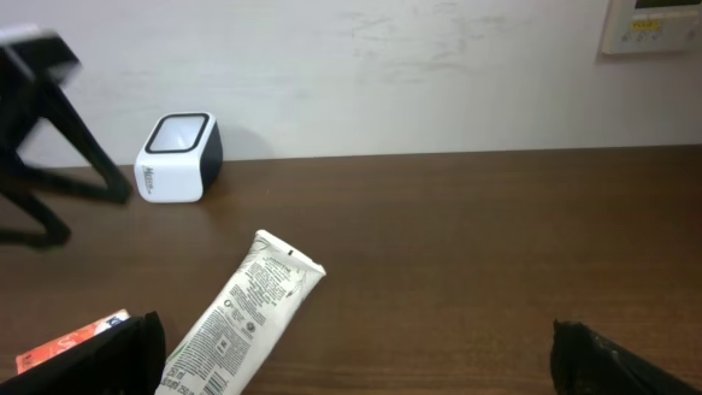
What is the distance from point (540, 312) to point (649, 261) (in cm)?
14.3

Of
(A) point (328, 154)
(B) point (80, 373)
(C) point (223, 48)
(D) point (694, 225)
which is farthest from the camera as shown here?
(A) point (328, 154)

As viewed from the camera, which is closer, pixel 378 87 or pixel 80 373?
pixel 80 373

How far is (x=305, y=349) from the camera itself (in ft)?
0.995

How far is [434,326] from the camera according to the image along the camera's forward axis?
31.6 centimetres

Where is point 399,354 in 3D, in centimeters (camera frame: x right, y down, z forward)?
(3.6, 11.9, 29.4)

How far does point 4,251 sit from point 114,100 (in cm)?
26.9

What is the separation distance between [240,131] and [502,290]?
0.458 meters

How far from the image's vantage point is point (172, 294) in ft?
1.202

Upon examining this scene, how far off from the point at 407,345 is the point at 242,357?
0.123 metres

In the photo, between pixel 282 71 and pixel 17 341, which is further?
pixel 282 71

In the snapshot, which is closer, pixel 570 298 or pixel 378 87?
pixel 570 298

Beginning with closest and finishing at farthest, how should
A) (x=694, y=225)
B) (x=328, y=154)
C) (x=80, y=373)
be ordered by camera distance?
1. (x=80, y=373)
2. (x=694, y=225)
3. (x=328, y=154)

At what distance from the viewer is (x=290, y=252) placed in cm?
36.3

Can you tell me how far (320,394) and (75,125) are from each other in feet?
0.750

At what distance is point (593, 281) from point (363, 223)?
236mm

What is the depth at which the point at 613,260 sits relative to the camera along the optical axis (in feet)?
1.239

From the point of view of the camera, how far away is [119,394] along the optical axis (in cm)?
8.2

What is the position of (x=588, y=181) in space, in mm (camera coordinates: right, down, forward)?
(317, -22, 522)

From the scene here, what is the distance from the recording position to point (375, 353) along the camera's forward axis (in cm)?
29.6

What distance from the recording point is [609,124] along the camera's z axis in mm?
602

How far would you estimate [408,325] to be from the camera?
319 millimetres

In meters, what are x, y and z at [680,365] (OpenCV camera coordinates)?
(0.232, 0.118, 0.274)
